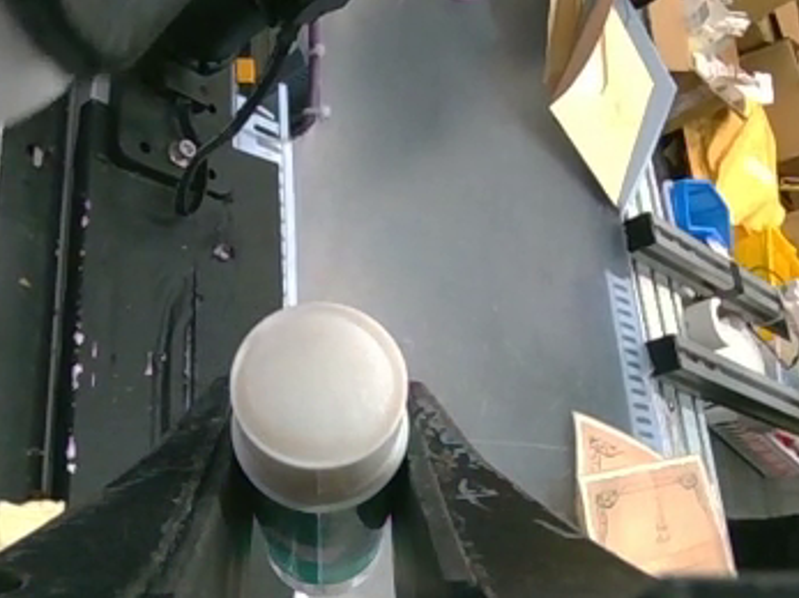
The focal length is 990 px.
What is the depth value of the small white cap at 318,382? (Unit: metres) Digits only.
0.109
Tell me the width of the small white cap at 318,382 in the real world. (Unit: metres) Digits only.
0.019
